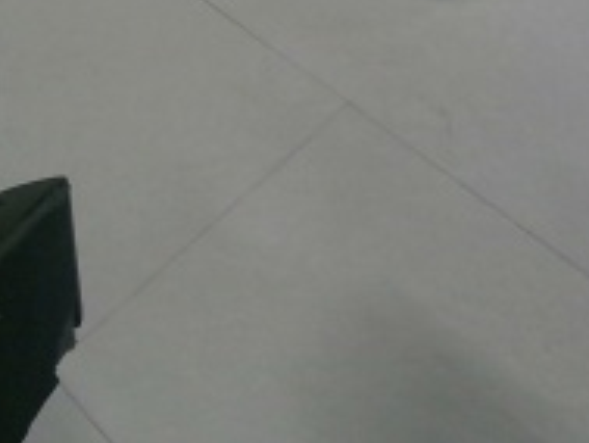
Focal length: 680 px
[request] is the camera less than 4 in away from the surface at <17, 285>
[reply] Yes
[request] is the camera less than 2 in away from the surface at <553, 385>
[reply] No
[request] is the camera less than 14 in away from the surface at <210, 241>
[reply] Yes
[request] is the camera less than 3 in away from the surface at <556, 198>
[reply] No
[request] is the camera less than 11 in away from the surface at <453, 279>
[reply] Yes
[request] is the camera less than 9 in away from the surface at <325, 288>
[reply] Yes
